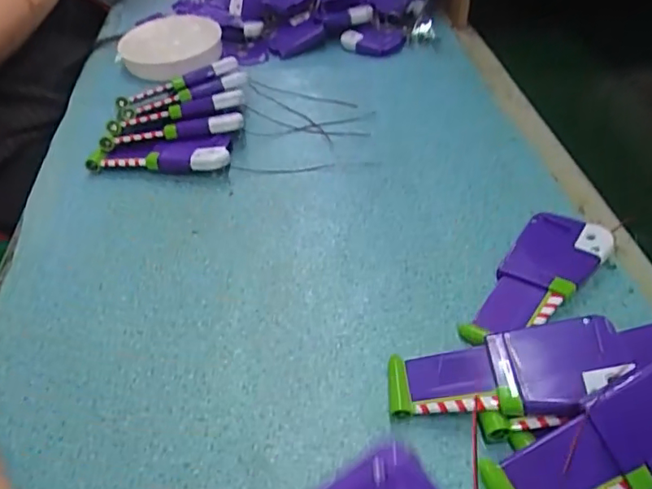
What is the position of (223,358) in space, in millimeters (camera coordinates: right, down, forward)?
(-60, 67, 319)

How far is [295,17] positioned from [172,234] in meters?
0.37

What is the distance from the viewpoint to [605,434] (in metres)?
0.24

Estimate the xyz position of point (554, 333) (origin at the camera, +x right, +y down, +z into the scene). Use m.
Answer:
(0.121, 0.047, 0.286)

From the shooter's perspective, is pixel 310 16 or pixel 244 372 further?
pixel 310 16

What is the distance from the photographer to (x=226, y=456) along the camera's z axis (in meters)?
0.28

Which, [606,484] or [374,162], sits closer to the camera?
[606,484]

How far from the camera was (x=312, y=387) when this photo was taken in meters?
0.30

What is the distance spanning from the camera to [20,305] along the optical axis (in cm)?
36.3

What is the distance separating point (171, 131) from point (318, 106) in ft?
0.48

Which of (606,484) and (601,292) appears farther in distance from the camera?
(601,292)

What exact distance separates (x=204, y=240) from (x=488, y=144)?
0.25m

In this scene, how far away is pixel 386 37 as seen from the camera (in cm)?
60.1

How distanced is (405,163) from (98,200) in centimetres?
25.2

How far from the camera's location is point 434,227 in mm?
387

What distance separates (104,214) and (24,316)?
0.10 metres

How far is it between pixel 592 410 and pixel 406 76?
41.2cm

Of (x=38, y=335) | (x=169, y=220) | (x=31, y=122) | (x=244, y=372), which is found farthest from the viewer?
(x=31, y=122)

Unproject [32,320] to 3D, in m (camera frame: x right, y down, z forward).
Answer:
(-0.191, 0.050, 0.354)

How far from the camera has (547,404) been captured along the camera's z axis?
0.26 meters

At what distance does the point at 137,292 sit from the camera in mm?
366

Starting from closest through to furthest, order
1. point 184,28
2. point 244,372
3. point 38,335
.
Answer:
point 244,372 → point 38,335 → point 184,28

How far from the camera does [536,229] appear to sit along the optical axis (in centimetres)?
36.5
